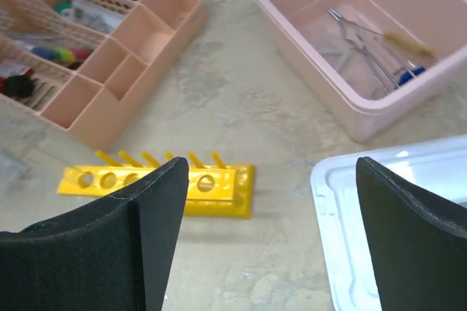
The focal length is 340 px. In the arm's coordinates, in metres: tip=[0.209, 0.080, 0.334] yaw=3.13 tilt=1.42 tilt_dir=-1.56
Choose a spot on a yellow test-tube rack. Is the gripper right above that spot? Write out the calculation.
Yellow test-tube rack: pixel (219, 196)
Going straight down, the gripper lands at: (305, 269)
Gap right in the picture ≈ -0.093 m
Gap up in the picture ≈ 0.069 m
Picture right, in the arm's axes = (cos(yaw), sin(yaw)) = (cos(3.13), sin(3.13)) = (-1.000, 0.012)
Picture up, in the arm's axes = (-sin(yaw), cos(yaw)) = (-0.012, -1.000)
Move = gap right × picture right + gap up × picture up = -0.093 × (-1.000, 0.012) + 0.069 × (-0.012, -1.000) = (0.092, -0.070) m
Target = tip + move = (0.209, 0.080) + (0.092, -0.070) = (0.301, 0.010) m
Length of the move = √(0.092² + (-0.070)²) = 0.116 m
Lined up (within 0.02 m)? 0.116 ≥ 0.02, so no
